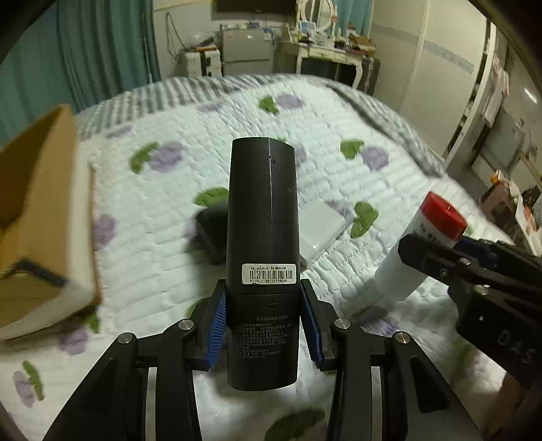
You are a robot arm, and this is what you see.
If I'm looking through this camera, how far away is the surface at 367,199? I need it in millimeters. About 195 millimeters.
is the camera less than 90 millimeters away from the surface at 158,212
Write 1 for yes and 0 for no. 0
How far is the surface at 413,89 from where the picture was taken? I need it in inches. About 50.2 inches.
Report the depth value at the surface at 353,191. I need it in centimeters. About 20.1 centimeters.
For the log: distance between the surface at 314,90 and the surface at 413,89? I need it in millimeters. About 2085 millimeters.
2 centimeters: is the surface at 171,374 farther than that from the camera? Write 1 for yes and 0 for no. 1
